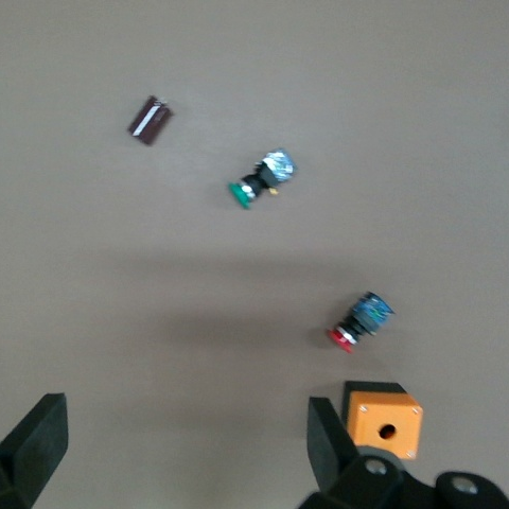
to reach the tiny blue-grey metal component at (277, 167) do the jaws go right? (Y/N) Y
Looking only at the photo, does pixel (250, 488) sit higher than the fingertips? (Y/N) N
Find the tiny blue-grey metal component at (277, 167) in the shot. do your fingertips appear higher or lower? lower
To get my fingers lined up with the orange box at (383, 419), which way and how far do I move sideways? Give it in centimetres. right 21 centimetres
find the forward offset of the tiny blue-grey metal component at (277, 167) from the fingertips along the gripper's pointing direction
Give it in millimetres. approx. 335 millimetres
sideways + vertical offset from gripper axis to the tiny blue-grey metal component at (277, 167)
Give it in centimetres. right 8 centimetres / up 13 centimetres
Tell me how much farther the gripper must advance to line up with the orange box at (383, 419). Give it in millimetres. approx. 312 millimetres
